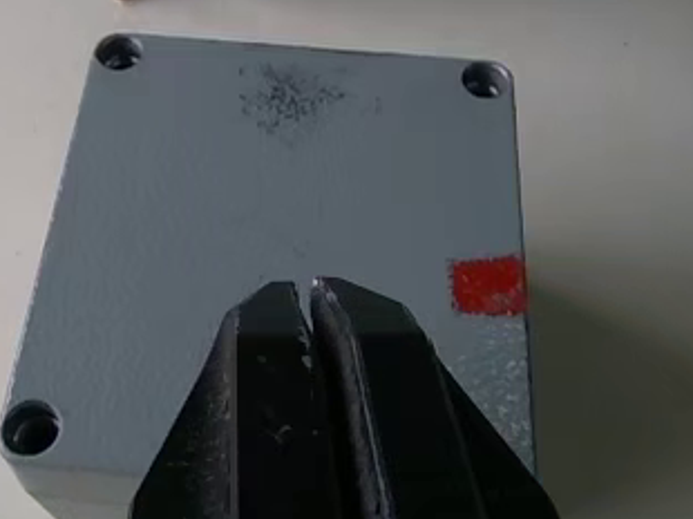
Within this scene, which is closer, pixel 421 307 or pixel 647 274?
pixel 421 307

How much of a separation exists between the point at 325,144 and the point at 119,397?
0.05 meters

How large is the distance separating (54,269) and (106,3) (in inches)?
4.91

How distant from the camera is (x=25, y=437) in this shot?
11.9 centimetres

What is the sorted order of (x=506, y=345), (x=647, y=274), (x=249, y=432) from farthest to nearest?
(x=647, y=274) → (x=506, y=345) → (x=249, y=432)

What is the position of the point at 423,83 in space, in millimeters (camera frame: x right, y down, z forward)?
(13, -30, 152)

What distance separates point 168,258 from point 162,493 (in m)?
0.07

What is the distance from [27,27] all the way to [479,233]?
0.14 metres

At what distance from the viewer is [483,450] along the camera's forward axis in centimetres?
7.1

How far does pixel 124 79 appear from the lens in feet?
0.48

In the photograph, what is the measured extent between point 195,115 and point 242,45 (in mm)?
17

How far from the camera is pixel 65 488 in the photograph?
4.85 inches

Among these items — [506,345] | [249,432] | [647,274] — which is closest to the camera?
[249,432]

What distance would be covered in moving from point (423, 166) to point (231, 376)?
7.8cm

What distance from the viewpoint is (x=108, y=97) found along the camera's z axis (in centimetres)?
14.4

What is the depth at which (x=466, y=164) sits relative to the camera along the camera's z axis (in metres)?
0.14

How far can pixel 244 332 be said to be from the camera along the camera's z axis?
0.256ft

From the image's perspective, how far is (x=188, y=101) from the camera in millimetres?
145

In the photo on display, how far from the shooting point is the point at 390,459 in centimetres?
6.5

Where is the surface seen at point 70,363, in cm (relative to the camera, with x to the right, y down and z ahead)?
(-3.9, 1.5, 12.1)

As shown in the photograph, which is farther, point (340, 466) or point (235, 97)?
point (235, 97)

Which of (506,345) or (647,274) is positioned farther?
(647,274)

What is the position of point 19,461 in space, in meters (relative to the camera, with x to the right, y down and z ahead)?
(-0.044, 0.027, 0.114)
